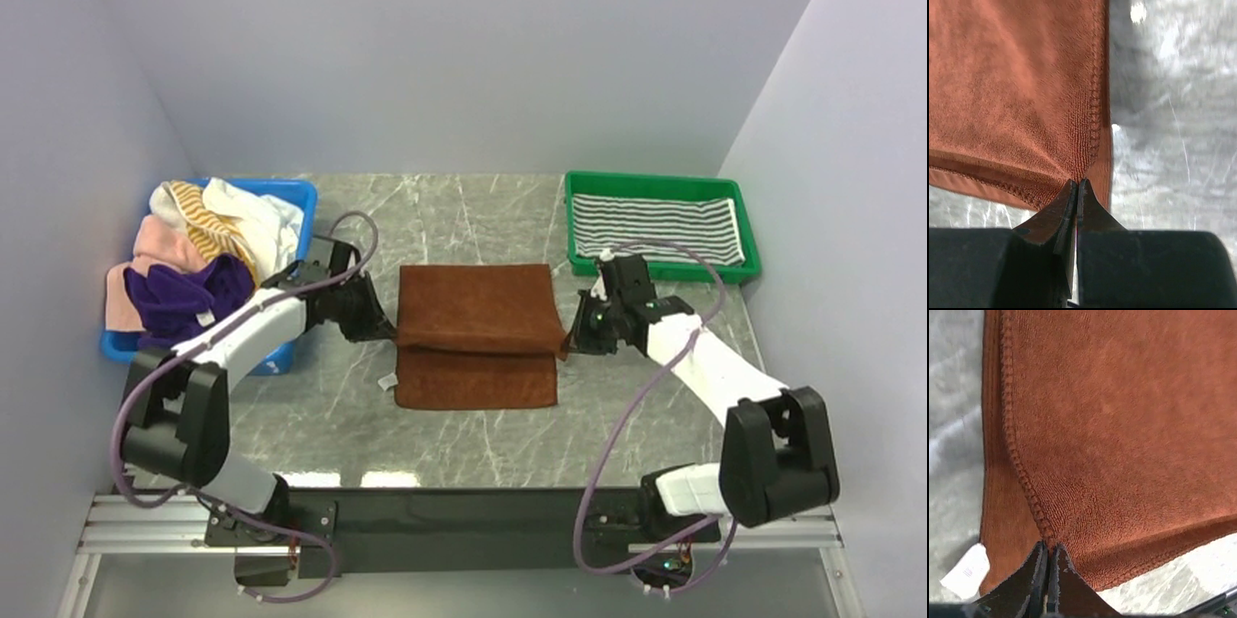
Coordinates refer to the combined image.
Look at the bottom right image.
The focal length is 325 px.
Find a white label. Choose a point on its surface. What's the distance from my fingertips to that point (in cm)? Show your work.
Where the fingertips would meet: at (1052, 549), depth ≈ 14.9 cm
White label: at (965, 572), depth ≈ 22.5 cm
Forward = object depth − fingertip depth = 22.5 − 14.9 = 7.6 cm
Right of the fingertips ≈ -6.3 cm
Down from the fingertips ≈ 2.5 cm
Straight-line distance = √(forward² + right² + down²) = √(7.6² + (-6.3)² + 2.5²) = 10.2 cm
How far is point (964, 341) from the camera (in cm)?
15.8
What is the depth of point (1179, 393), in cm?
24.4
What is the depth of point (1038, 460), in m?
0.188
